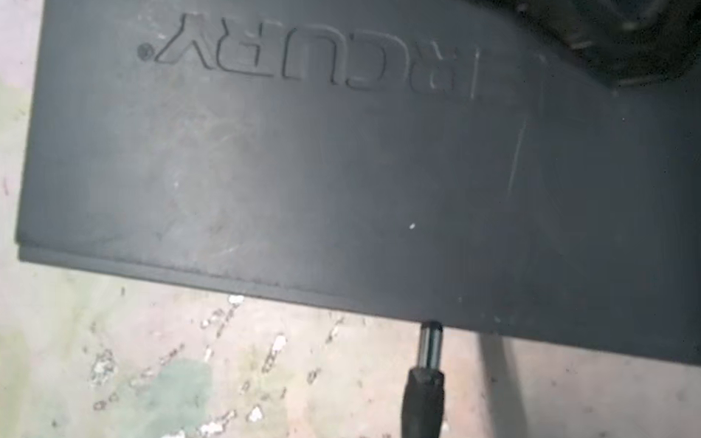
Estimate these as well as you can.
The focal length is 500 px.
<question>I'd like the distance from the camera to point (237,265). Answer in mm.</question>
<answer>117 mm</answer>
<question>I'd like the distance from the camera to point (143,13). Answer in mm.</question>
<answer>118 mm</answer>
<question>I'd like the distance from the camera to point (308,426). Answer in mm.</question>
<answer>141 mm</answer>
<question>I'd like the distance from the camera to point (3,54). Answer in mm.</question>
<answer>155 mm</answer>
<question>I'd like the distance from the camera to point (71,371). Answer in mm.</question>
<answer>154 mm</answer>
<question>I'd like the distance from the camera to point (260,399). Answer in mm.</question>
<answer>143 mm</answer>
